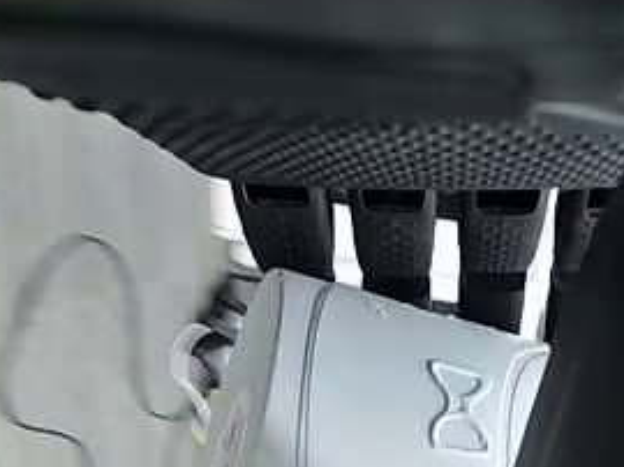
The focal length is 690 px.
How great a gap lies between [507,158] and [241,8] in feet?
0.120

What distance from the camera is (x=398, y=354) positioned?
0.112 m

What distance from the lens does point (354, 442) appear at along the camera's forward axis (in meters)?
0.102

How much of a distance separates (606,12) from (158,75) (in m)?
0.034

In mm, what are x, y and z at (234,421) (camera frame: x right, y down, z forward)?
(-13, 30, 114)

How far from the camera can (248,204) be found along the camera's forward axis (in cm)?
12.3

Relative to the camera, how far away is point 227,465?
0.359ft

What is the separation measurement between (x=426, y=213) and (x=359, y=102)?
62 millimetres

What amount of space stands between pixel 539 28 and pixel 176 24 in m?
0.025

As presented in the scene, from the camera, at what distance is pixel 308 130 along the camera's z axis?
0.083m

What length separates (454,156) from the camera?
8.2cm

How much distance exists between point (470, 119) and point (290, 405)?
0.056 meters

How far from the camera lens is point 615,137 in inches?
2.67

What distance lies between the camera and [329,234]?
0.435 ft

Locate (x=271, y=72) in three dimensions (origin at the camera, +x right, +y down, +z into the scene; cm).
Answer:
(-0.3, -1.2, 5.7)

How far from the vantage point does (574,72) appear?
51 mm

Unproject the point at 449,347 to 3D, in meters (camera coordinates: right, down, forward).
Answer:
(0.023, 0.019, 0.115)

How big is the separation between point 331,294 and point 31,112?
114.5 cm
